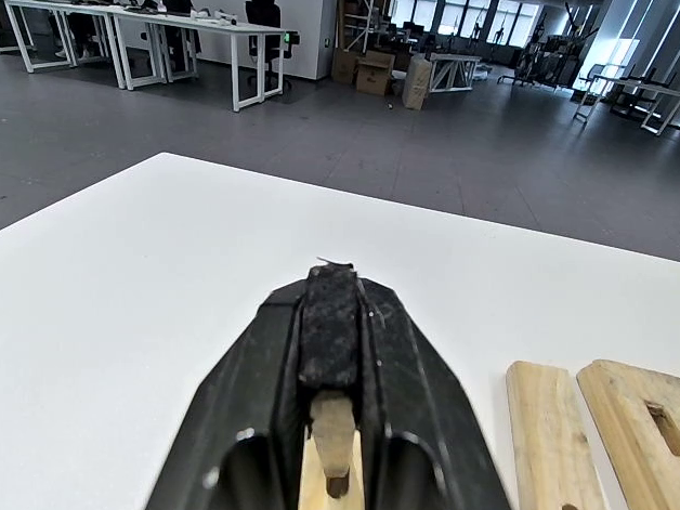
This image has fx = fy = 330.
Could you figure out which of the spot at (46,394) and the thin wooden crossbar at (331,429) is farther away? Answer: The spot at (46,394)
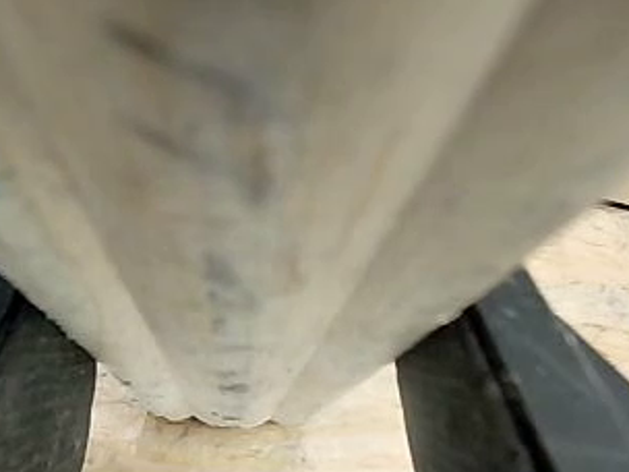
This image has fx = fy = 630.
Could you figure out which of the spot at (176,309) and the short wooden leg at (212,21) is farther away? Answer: The spot at (176,309)
